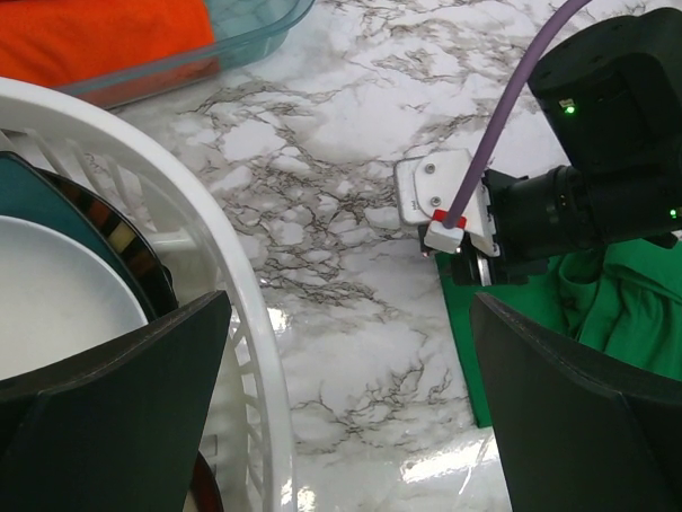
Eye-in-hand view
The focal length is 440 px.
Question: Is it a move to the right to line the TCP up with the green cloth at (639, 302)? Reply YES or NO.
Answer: YES

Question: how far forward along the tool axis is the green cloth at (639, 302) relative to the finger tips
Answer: Approx. 134 mm.

